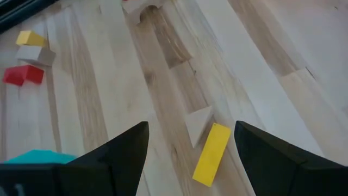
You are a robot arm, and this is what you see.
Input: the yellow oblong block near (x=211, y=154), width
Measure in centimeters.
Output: 2.4
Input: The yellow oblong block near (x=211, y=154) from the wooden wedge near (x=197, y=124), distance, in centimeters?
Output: 4.0
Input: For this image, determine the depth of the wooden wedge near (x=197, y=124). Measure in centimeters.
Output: 22.1
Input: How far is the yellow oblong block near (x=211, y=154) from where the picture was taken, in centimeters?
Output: 21.9
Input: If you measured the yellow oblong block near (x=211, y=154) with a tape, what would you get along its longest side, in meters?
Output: 0.075
